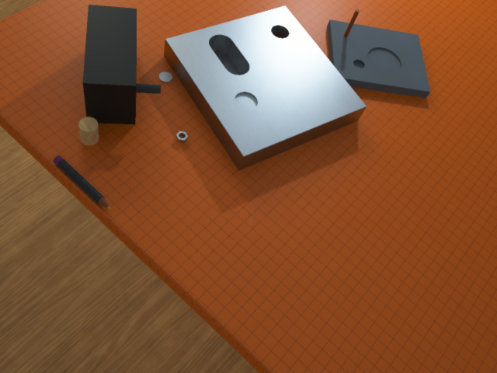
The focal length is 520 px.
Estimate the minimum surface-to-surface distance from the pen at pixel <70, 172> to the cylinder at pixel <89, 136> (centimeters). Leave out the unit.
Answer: 3.3
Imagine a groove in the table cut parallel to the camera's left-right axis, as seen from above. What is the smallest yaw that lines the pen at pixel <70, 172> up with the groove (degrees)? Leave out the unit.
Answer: 41
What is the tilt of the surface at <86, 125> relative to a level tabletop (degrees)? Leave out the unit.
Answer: 0
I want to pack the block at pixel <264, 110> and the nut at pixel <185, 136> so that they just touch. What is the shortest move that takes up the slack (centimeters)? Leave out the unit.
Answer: 3.6
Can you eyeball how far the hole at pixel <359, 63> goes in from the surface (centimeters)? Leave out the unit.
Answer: 0.6
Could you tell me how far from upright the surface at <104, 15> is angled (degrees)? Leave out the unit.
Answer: 90
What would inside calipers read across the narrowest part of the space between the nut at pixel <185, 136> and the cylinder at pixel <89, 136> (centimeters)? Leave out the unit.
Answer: 9.4
